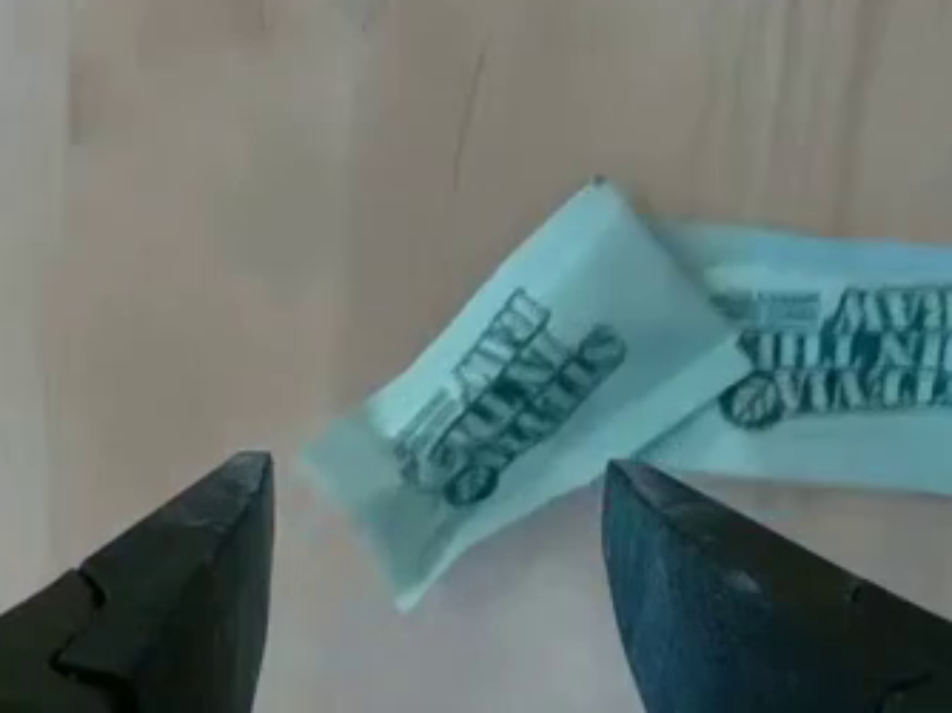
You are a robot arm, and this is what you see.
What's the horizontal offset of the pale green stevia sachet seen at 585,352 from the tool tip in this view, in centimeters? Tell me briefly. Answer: 2.0 centimeters right.
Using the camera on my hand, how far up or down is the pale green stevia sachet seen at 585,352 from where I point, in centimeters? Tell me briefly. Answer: 1.1 centimeters up in the tool frame.
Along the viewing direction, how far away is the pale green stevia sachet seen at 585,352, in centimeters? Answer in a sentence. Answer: The pale green stevia sachet seen at 585,352 sits about 12.7 centimeters away.
